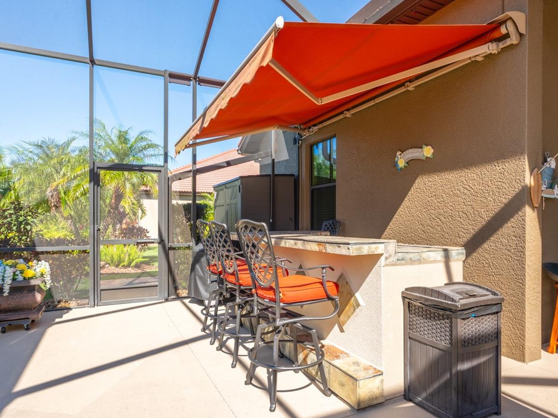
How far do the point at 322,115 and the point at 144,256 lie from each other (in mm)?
3539

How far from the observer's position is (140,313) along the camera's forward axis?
482 centimetres

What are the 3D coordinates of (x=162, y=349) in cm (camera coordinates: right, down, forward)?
(-115, 138, 342)

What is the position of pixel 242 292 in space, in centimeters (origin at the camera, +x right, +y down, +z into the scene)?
(-39, 88, 369)

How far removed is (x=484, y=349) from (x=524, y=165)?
163 centimetres

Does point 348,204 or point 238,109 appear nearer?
point 238,109

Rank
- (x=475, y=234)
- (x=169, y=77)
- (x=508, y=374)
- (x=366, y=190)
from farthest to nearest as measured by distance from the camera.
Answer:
(x=169, y=77) → (x=366, y=190) → (x=475, y=234) → (x=508, y=374)

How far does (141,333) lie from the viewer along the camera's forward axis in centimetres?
394

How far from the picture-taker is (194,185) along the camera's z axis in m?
5.99

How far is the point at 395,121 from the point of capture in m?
4.13

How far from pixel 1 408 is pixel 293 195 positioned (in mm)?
4795

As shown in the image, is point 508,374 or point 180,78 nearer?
point 508,374

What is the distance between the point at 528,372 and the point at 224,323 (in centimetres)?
255

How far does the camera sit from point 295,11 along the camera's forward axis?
4664 mm

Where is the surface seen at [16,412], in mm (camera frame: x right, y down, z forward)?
(-1725, 1340, 2261)

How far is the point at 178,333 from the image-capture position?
3.90 m

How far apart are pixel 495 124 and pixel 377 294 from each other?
1930mm

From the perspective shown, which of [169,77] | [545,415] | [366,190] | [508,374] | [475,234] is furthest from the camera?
[169,77]

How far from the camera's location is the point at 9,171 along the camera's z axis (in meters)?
4.94

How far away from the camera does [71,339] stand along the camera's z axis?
376 centimetres

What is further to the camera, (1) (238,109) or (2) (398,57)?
(1) (238,109)

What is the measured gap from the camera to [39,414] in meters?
2.24

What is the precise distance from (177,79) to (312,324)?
4.77 m
